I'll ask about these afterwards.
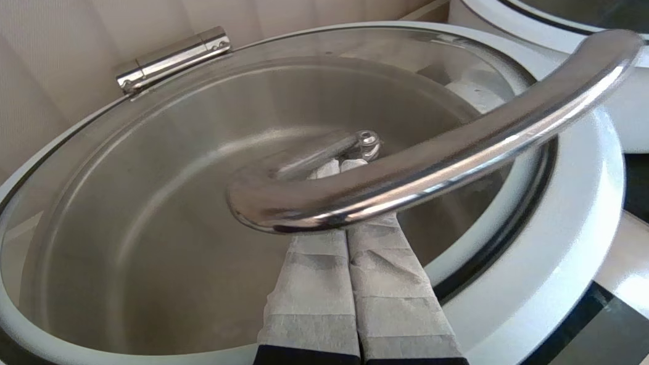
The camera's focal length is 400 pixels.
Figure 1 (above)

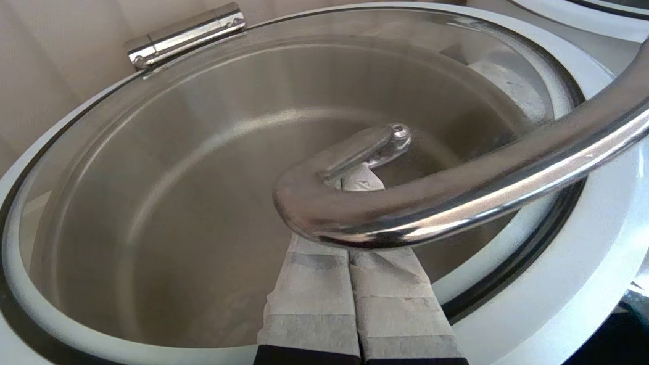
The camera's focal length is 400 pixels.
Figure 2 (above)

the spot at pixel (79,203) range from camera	0.252 meters
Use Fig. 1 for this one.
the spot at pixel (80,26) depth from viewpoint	0.359 meters
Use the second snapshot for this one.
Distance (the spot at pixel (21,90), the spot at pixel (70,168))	0.164 meters
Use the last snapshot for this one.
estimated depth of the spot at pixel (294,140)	0.357 meters
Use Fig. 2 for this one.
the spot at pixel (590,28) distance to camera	0.341 meters
